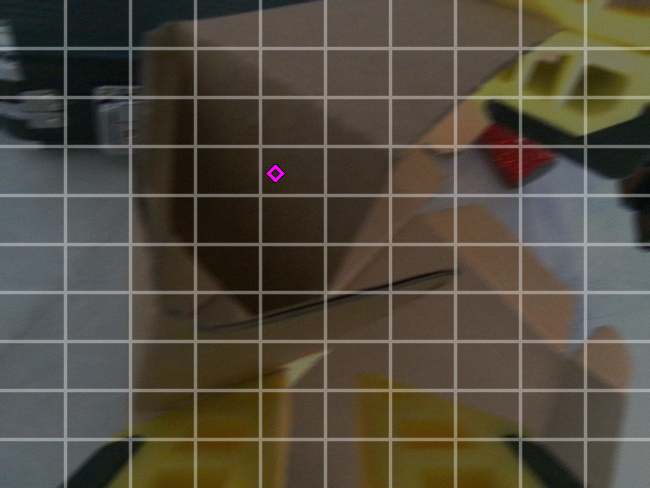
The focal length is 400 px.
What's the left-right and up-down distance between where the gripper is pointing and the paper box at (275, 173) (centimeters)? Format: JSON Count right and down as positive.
{"right_cm": -0.7, "down_cm": -5.6}
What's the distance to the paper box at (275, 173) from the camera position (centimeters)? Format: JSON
{"result_cm": 5.8}
